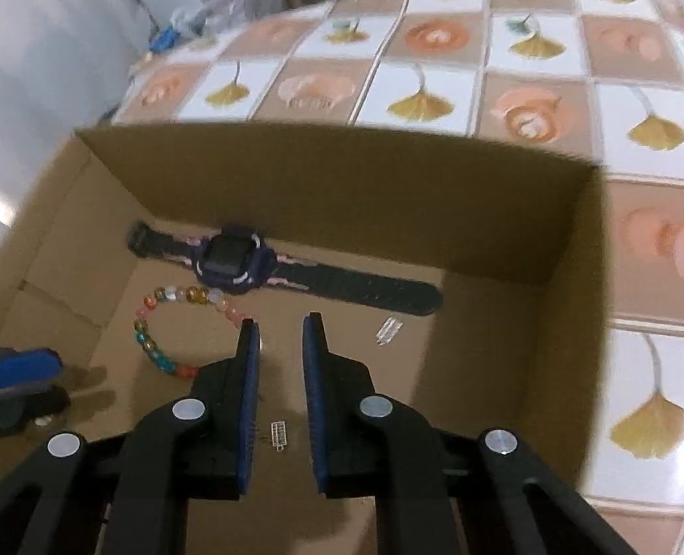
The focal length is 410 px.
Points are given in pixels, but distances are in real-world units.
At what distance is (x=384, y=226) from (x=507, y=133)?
0.13 metres

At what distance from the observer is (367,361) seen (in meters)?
0.23

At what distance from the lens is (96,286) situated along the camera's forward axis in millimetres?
261

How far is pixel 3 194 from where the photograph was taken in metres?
0.96

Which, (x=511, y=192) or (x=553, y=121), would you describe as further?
(x=553, y=121)

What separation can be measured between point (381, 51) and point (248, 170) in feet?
0.75

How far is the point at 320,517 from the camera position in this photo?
0.20m

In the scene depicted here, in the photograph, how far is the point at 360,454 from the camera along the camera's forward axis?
0.248 ft

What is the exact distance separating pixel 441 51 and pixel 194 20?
3.947 feet

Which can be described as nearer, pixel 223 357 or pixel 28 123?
pixel 223 357

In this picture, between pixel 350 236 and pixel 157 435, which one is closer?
pixel 157 435

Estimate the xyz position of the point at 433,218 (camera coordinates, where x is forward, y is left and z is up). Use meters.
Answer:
(0.195, -0.045, 0.028)

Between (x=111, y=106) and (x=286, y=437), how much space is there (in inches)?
60.24

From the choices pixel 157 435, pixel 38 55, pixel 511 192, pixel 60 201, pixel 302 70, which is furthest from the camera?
pixel 38 55

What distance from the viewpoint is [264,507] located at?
203 millimetres

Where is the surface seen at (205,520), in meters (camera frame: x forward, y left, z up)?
(0.204, 0.074, -0.148)

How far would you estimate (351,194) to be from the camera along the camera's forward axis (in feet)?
0.65

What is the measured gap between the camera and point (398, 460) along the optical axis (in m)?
0.07

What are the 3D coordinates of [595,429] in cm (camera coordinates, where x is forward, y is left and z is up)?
(9.3, -7.2, -4.4)

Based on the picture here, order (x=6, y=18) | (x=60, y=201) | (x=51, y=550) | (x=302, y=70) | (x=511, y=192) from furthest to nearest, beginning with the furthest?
1. (x=6, y=18)
2. (x=302, y=70)
3. (x=60, y=201)
4. (x=511, y=192)
5. (x=51, y=550)

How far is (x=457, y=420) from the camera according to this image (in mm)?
204

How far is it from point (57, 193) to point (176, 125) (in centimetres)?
10.5

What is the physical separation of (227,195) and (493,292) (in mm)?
168
